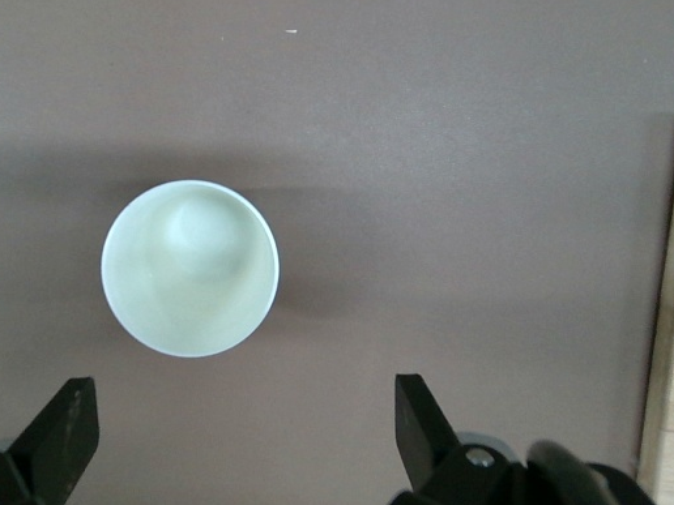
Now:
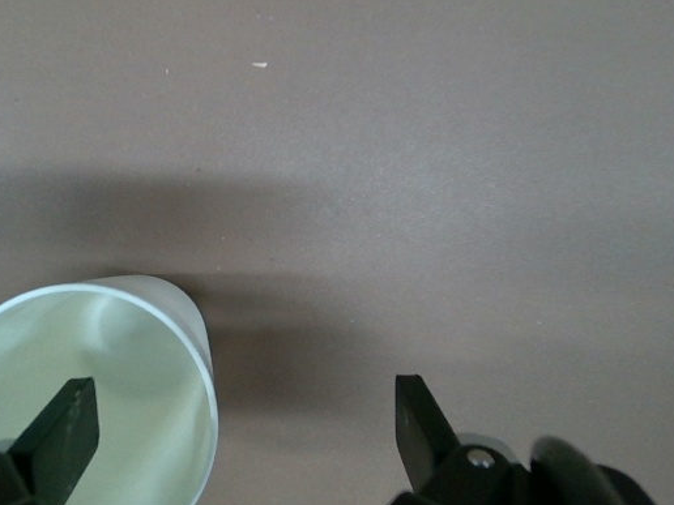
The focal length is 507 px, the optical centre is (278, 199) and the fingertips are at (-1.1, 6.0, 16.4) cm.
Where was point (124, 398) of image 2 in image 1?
[200, 281]
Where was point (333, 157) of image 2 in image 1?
[348, 99]
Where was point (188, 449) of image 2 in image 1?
[252, 302]
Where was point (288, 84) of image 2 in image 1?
[312, 45]
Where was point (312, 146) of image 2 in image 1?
[332, 92]
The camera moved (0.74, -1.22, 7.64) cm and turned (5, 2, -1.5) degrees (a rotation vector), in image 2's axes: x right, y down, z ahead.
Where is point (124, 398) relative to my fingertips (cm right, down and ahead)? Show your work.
Same point in image 1: (200, 281)
Lens distortion: small
Corrected for the turn = (200, 281) rotated by (-5, -2, 1.5) degrees = (177, 325)
Disparity in y = 325 - 398 = -73 px
Pixels from centre = 325 - 199 = 126 px
Depth = (focal length × move down - pixels from centre × move ahead) / disparity = (507 × (-1.22) - 126 × 7.64) / (-73) = (-618.54 - 962.64) / (-73) = -1581.18 / (-73) = 21.7 cm
Right of the camera = (x - centre x) × depth / focal length = (124 - 278) × 21.7 / 507 = -6.6 cm
Down from the camera = (y - centre y) × depth / focal length = (398 - 199) × 21.7 / 507 = 8.5 cm
Offset = (right, down, depth) - fingertips = (-6.6, 8.5, 21.7) - (-1.1, 6.0, 16.4) = (-5.5, 2.5, 5.3) cm
Is that point where the fingertips would close? no
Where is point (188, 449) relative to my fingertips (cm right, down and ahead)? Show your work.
Same point in image 1: (252, 302)
Lens distortion: small
Corrected for the turn = (252, 302) rotated by (-5, -2, 1.5) degrees = (230, 348)
Disparity in y = 348 - 449 = -101 px
Pixels from centre = 348 - 199 = 149 px
Depth = (focal length × move down - pixels from centre × move ahead) / disparity = (507 × (-1.22) - 149 × 7.64) / (-101) = (-618.54 - 1138.36) / (-101) = -1756.9 / (-101) = 17.4 cm
Right of the camera = (x - centre x) × depth / focal length = (188 - 278) × 17.4 / 507 = -3.1 cm
Down from the camera = (y - centre y) × depth / focal length = (449 - 199) × 17.4 / 507 = 8.6 cm
Offset = (right, down, depth) - fingertips = (-3.1, 8.6, 17.4) - (-1.1, 6.0, 16.4) = (-2.0, 2.6, 1.0) cm
Is that point where the fingertips would close? no
